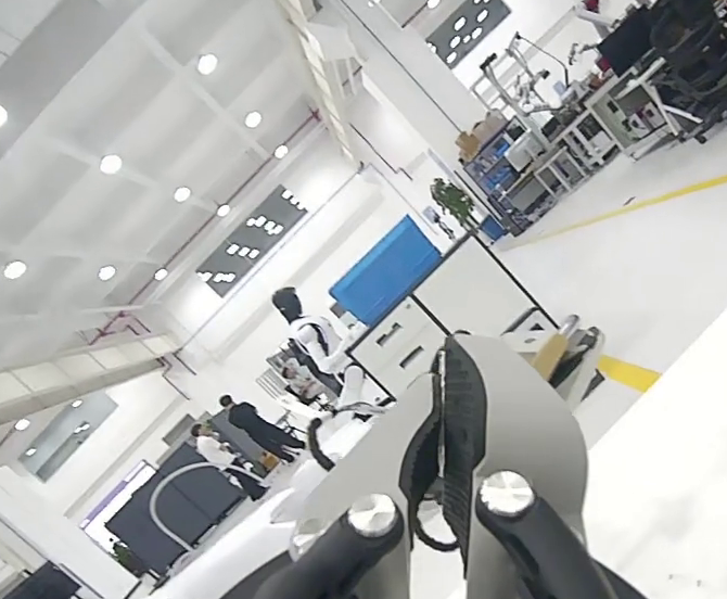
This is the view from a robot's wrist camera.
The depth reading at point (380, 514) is 0.08 m.
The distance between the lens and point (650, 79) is 4.57 m.
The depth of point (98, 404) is 6.53 m.
